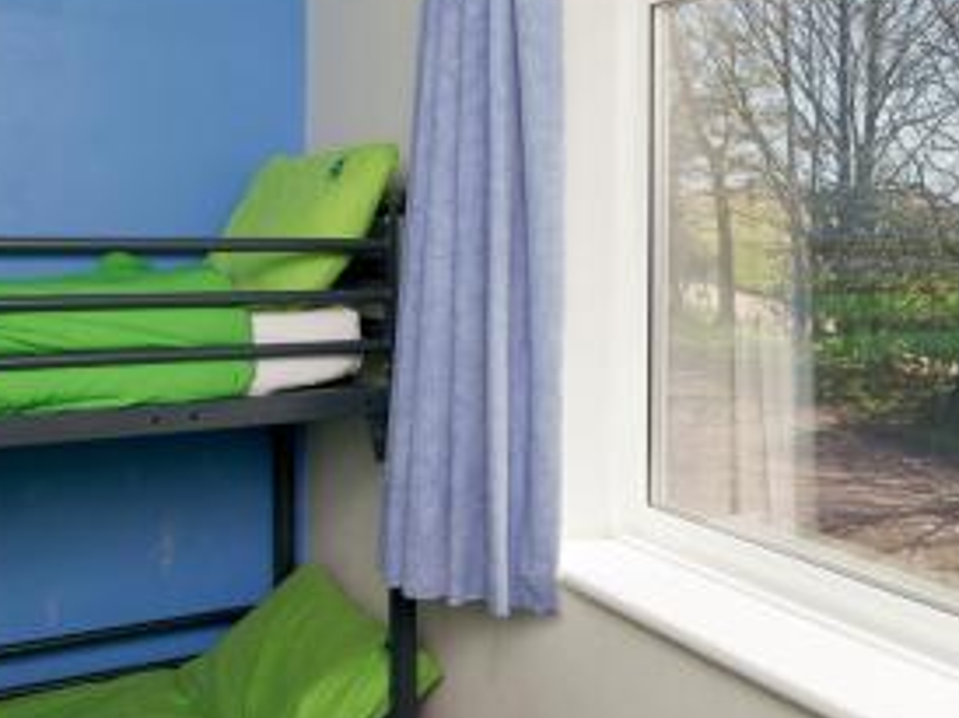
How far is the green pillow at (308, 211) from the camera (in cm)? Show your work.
Opposite edges: (210, 260), (396, 146)
Actual size ~ 40.7 cm
Size in the image = sqrt((396 - 210)**2 + (260 - 146)**2) = 218 px
Focal length ~ 1170 px
Distance = focal length * actual size / size in the image = 1170 * 40.7 / 218 = 218.4 cm
